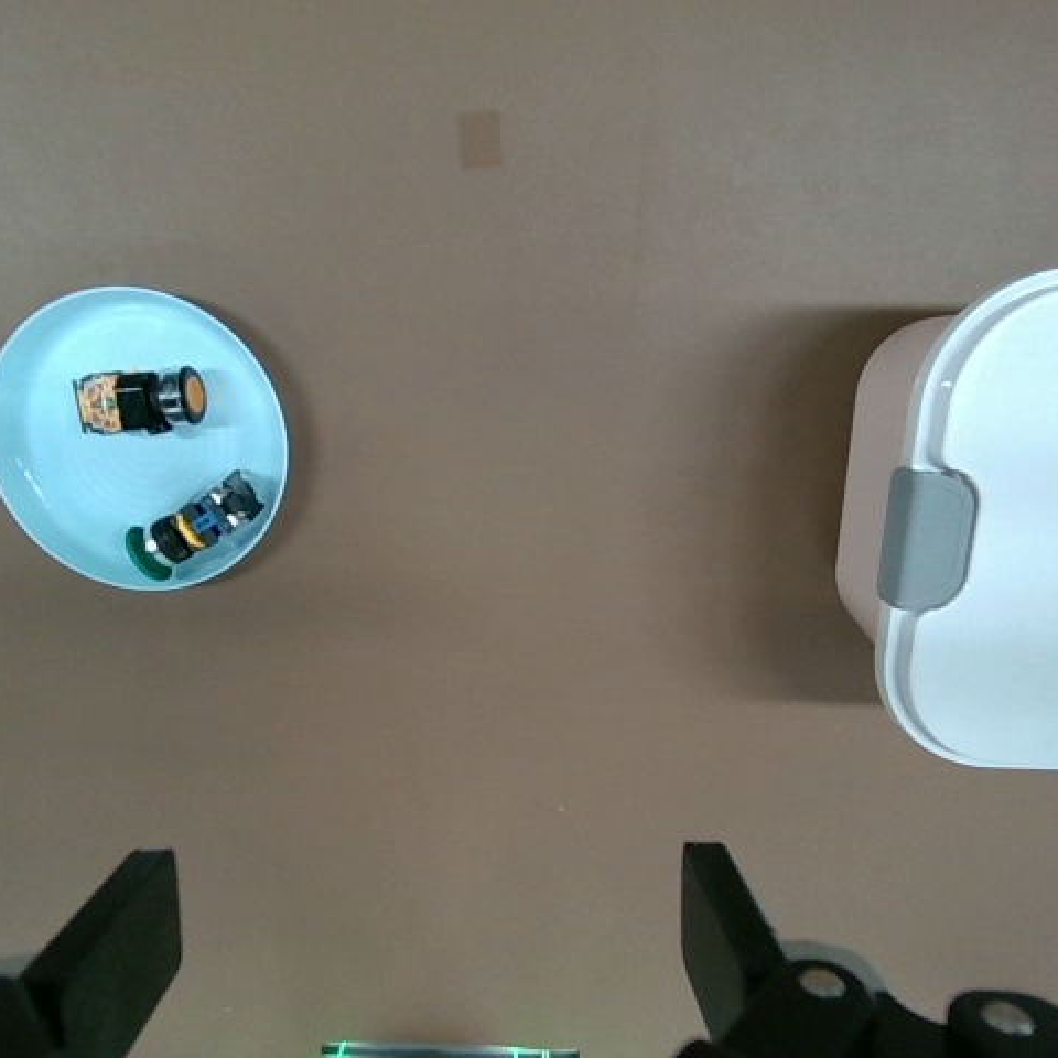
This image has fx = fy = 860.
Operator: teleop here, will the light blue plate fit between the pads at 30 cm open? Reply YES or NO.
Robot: YES
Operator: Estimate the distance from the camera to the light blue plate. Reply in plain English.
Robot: Roughly 54.0 cm from the viewpoint.
